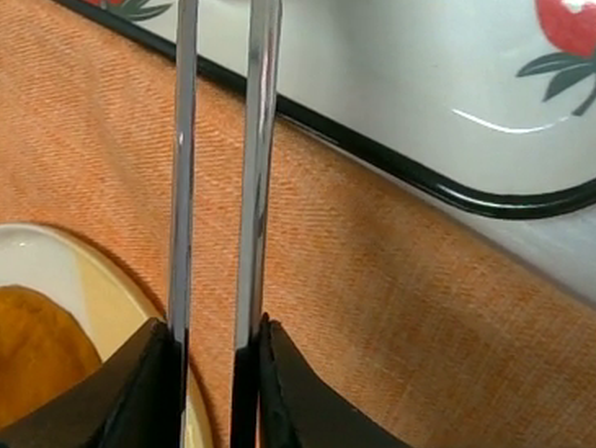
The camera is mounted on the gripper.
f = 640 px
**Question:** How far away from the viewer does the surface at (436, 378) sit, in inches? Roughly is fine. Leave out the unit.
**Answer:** 8

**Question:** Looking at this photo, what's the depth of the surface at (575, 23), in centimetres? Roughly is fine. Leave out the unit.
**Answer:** 18

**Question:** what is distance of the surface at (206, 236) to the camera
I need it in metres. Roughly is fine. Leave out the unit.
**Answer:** 0.25

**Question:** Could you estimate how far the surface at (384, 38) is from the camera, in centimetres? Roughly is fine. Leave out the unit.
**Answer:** 21

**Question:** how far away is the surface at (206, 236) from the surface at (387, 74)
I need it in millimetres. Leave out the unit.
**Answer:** 90

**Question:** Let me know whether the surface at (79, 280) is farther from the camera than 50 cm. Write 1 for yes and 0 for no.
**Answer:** 0

